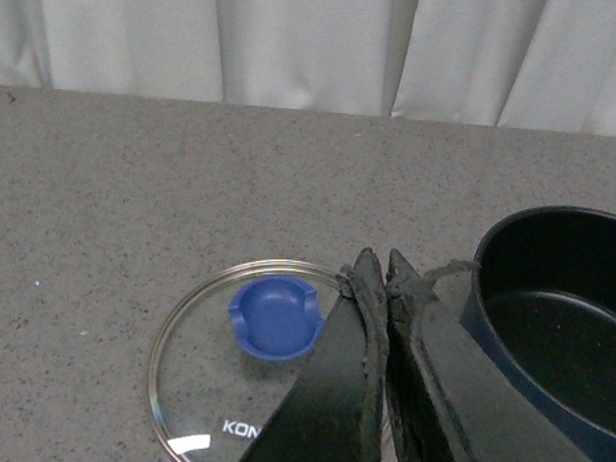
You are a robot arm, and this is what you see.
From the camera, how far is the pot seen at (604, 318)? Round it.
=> 40 centimetres
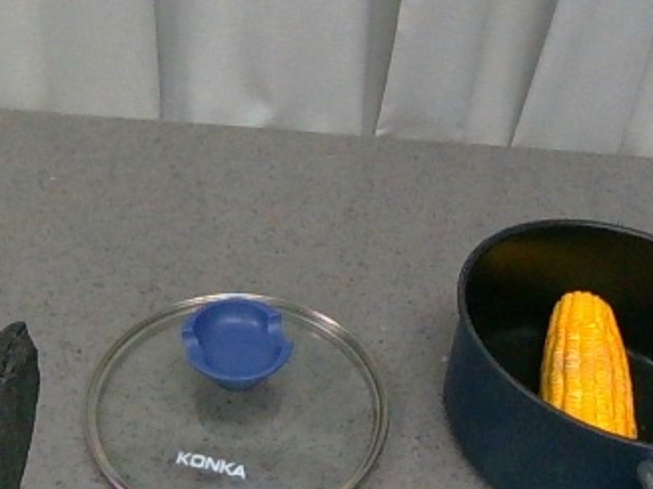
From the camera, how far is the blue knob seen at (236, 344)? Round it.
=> 44 centimetres
